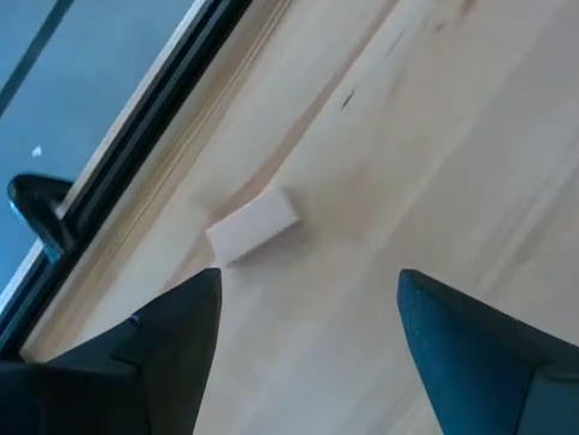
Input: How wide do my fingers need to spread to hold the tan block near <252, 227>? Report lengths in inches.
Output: Maybe 1.2 in.
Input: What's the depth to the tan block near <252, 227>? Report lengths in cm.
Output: 26.3 cm, roughly.
